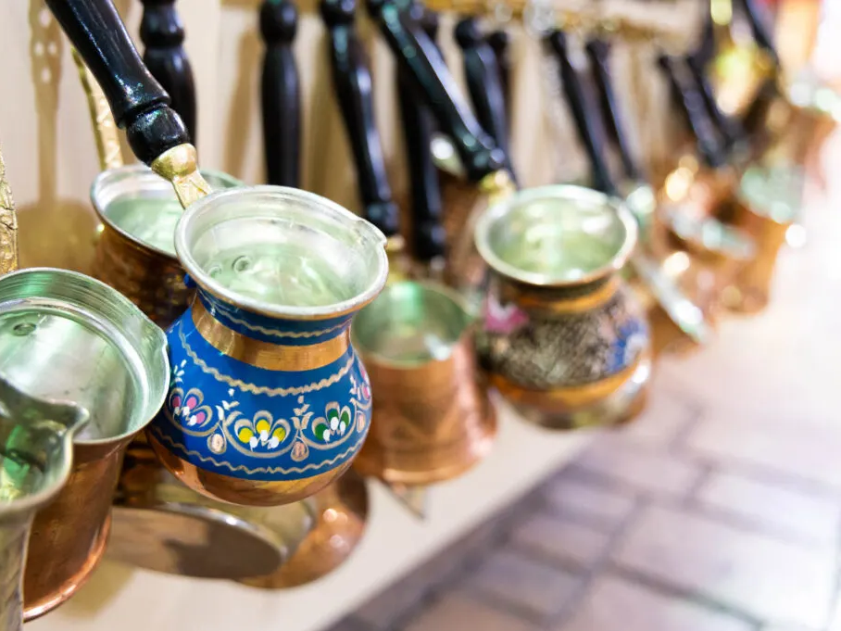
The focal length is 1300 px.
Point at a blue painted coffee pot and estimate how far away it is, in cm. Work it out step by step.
Position in the image: (269, 346)
Edge pixels: (246, 502), (289, 189)
Size in the image = √((289 − 246)² + (502 − 189)²) = 316 px
Real size ≈ 10.1 cm
Distance from the camera = focal length × real size ÷ size in the image = 1300 × 10.1 ÷ 316 = 41.6 cm
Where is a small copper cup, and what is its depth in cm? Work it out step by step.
Position in the image: (420, 387)
Edge pixels: (409, 281), (431, 482)
Size in the image = √((431 − 409)² + (482 − 281)²) = 202 px
Real size ≈ 8.8 cm
Distance from the camera = focal length × real size ÷ size in the image = 1300 × 8.8 ÷ 202 = 56.6 cm
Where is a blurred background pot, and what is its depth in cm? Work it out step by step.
Position in the image: (561, 307)
Edge pixels: (546, 187), (576, 426)
Size in the image = √((576 − 546)² + (426 − 187)²) = 241 px
Real size ≈ 10.8 cm
Distance from the camera = focal length × real size ÷ size in the image = 1300 × 10.8 ÷ 241 = 58.3 cm
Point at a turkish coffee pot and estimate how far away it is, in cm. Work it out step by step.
Position in the image: (671, 236)
Edge pixels: (588, 43), (708, 339)
Size in the image = √((708 − 588)² + (339 − 43)²) = 319 px
Real size ≈ 18.5 cm
Distance from the camera = focal length × real size ÷ size in the image = 1300 × 18.5 ÷ 319 = 75.4 cm
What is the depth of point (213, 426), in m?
0.41
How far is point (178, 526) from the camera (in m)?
0.49
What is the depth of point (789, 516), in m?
0.93
